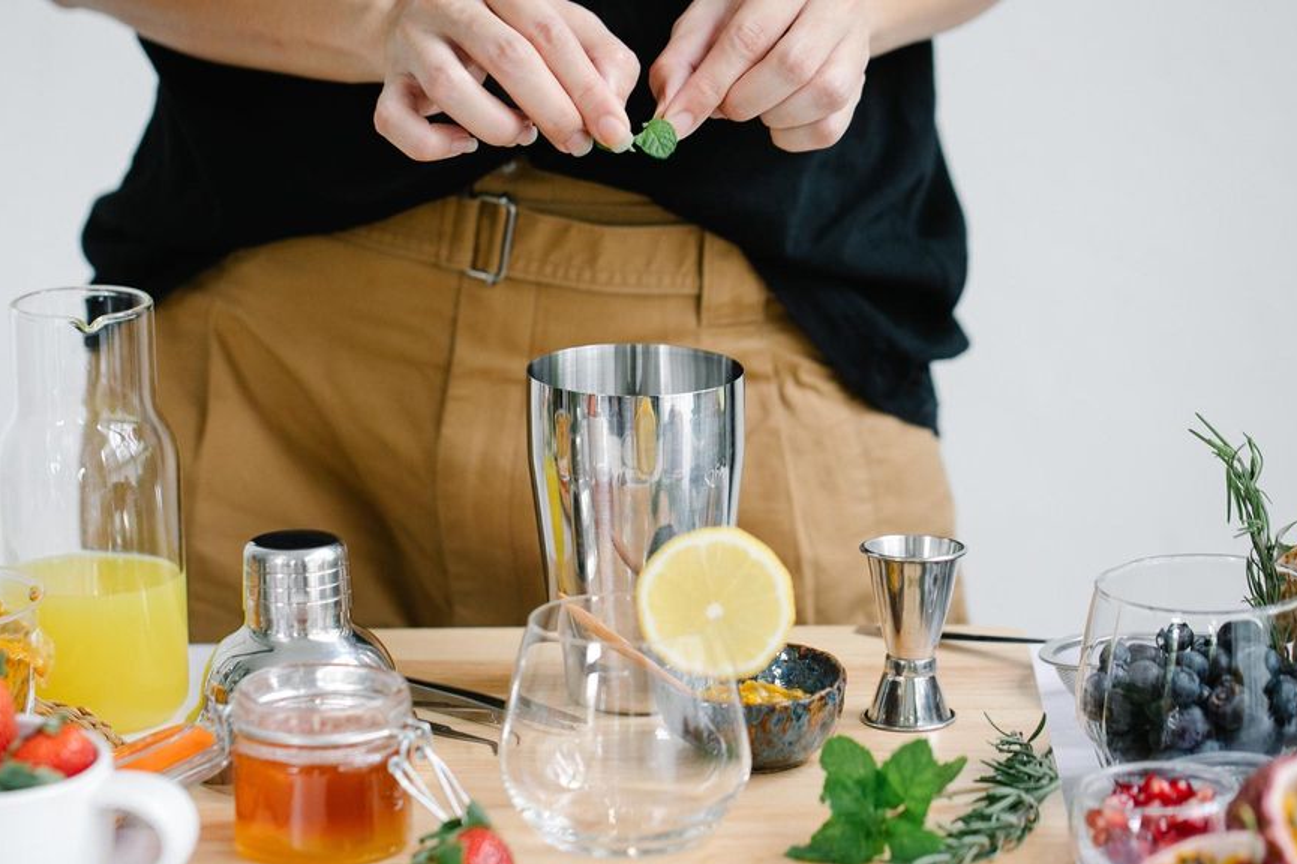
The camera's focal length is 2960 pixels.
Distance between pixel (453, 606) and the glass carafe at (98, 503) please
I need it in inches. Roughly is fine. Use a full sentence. As the crow flies, pixel (453, 606) to the glass carafe at (98, 503) is 13 in.
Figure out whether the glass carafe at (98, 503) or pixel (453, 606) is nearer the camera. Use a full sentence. Between the glass carafe at (98, 503) and pixel (453, 606), the nearer to the camera turns out to be the glass carafe at (98, 503).
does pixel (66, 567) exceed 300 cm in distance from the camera no
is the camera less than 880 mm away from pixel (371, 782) no
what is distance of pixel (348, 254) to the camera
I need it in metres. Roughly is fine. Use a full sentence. The camera sees pixel (348, 254) at a depth of 1.58 m.
